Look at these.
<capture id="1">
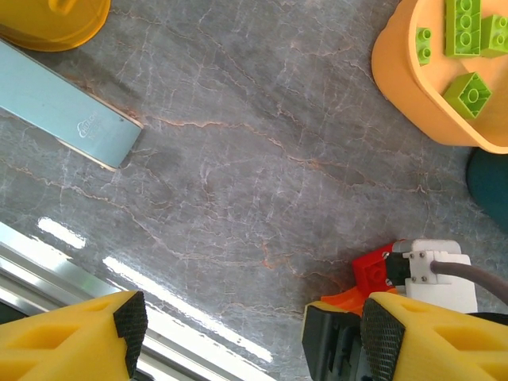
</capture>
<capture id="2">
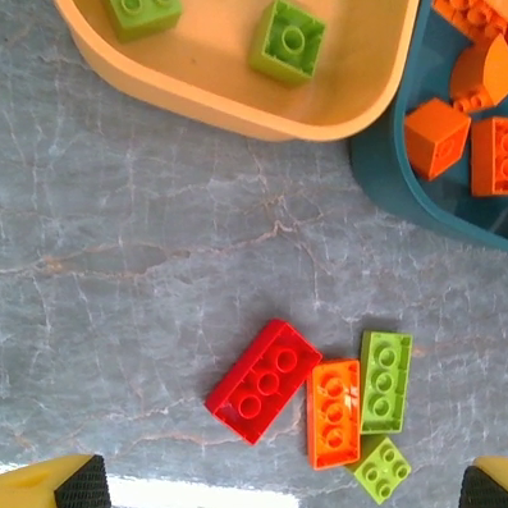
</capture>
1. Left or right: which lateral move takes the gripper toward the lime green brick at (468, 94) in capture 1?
Right
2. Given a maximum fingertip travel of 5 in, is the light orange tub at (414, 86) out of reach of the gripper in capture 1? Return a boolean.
True
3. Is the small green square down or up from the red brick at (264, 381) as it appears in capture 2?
Down
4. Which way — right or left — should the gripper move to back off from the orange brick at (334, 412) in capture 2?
Left
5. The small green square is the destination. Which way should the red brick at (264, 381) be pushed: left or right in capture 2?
Right
